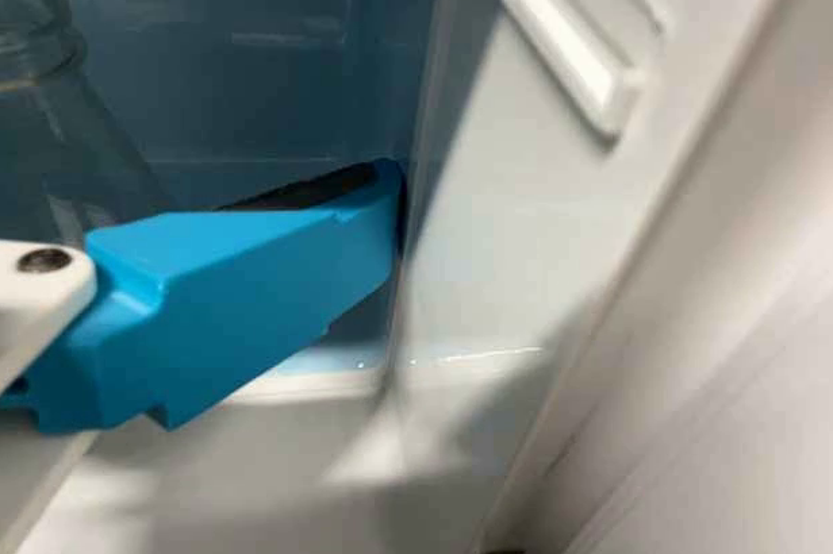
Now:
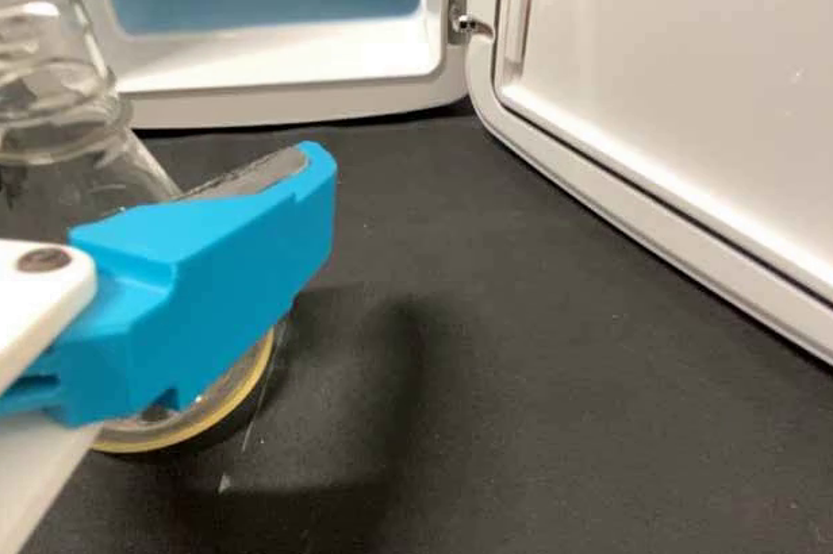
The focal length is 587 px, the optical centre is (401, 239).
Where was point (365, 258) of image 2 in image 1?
out of view
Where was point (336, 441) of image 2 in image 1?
out of view
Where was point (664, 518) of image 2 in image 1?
out of view
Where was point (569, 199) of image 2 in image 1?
out of view
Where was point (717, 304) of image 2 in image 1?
out of view
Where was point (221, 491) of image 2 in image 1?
out of view
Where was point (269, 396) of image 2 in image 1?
out of view
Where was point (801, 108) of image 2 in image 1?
out of view
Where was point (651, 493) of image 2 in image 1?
out of view
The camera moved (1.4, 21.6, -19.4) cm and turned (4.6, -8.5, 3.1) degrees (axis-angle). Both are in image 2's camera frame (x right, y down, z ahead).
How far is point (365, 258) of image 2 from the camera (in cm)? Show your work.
In image 1: out of view, so can't triangulate
Depth by eye ≈ 26.1 cm
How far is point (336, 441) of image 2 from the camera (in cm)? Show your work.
In image 1: out of view, so can't triangulate
Depth by eye ≈ 19.3 cm
